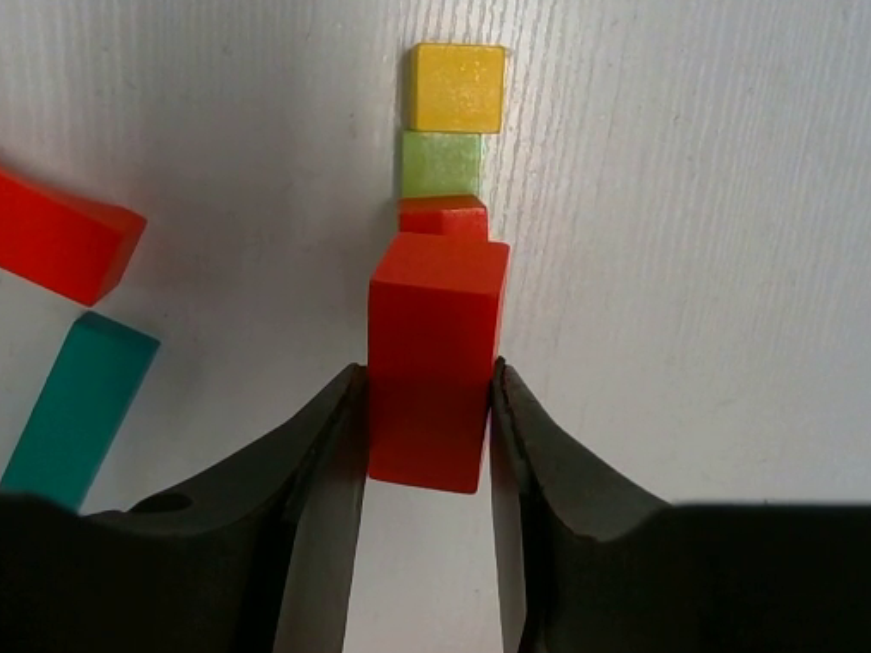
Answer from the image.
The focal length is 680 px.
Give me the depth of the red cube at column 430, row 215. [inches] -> The camera is 7.4in from the red cube at column 430, row 215.
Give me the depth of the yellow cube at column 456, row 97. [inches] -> The camera is 7.5in from the yellow cube at column 456, row 97.
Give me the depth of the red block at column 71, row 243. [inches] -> The camera is 7.5in from the red block at column 71, row 243.
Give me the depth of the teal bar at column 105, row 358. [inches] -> The camera is 8.4in from the teal bar at column 105, row 358.
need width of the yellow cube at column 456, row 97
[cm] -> Maybe 2.6cm.
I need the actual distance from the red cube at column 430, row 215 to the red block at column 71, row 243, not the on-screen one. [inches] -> It comes to 4.0in.
